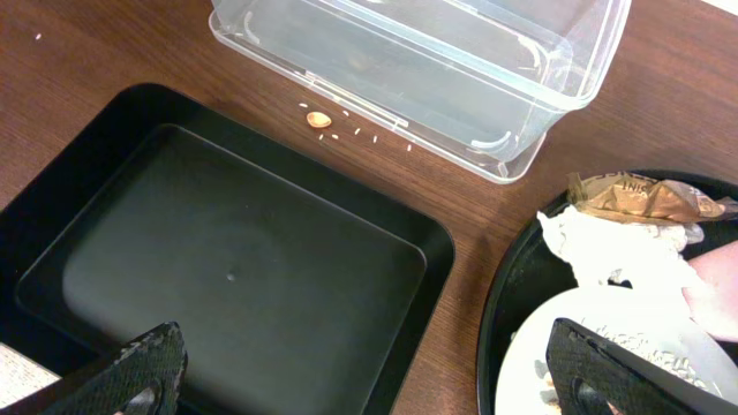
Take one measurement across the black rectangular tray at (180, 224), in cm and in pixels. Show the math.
True size: about 27.2 cm
Edges: (27, 188), (404, 375)
Apparent size = sqrt((404 - 27)^2 + (375 - 188)^2) = 421 px
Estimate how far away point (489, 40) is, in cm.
38.0
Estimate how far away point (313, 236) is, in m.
0.286
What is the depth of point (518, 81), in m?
0.233
